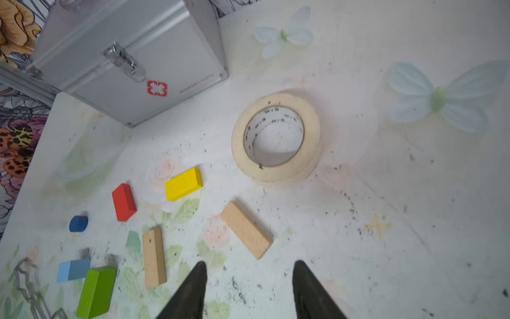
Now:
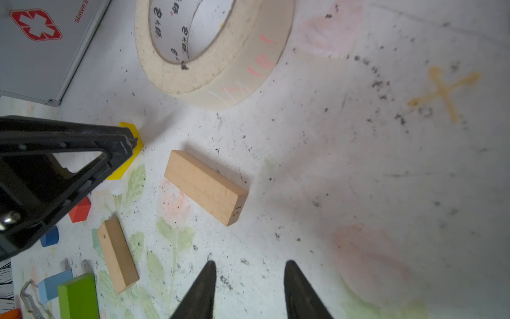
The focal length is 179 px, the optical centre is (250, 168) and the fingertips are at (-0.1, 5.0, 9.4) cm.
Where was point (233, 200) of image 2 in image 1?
[265, 245]
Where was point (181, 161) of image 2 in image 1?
[235, 210]
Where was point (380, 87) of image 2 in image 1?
[353, 213]
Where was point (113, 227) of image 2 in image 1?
[158, 235]
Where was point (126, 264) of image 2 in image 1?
[161, 267]
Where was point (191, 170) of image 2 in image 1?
[241, 218]
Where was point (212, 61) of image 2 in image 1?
[278, 172]
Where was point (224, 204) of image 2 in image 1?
[259, 246]
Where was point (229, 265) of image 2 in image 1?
[247, 286]
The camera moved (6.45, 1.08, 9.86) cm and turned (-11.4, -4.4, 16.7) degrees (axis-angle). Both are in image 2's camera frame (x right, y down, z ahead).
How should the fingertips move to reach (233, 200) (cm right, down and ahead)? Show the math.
Match in image 1: (265, 245)
Lens distortion: small
Without the rotation = (265, 245) rotated by (11.4, 4.4, -16.7) degrees = (293, 198)
Parallax in x = 293 - 233 = 60 px
Pixels from centre = 293 - 250 = 43 px
Depth = (focal length * move right - pixels from centre * move ahead) / parallax = (179 * 6.45 - 43 * 9.86) / 60 = (1154.55 - 423.98) / 60 = 730.57 / 60 = 12.2 cm
Right of the camera ~ -1.2 cm
Down from the camera ~ 2.0 cm
Offset = (right, down, depth) - fingertips = (-1.2, 2.0, 12.2) - (-0.1, 5.0, 9.4) = (-1.1, -3.0, 2.8) cm
Would closing now pinch that exact spot? no
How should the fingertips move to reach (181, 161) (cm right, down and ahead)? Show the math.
Match in image 1: (235, 210)
Lens distortion: small
Without the rotation = (235, 210) rotated by (11.4, 4.4, -16.7) degrees = (256, 175)
Parallax in x = 256 - 181 = 75 px
Pixels from centre = 256 - 250 = 6 px
Depth = (focal length * move right - pixels from centre * move ahead) / parallax = (179 * 6.45 - 6 * 9.86) / 75 = (1154.55 - 59.16) / 75 = 1095.39 / 75 = 14.6 cm
Right of the camera = (x - centre x) * depth / focal length = (181 - 250) * 14.6 / 179 = -5.6 cm
Down from the camera = (y - centre y) * depth / focal length = (161 - 168) * 14.6 / 179 = -0.6 cm
Offset = (right, down, depth) - fingertips = (-5.6, -0.6, 14.6) - (-0.1, 5.0, 9.4) = (-5.5, -5.6, 5.2) cm
Would closing now pinch that exact spot? no
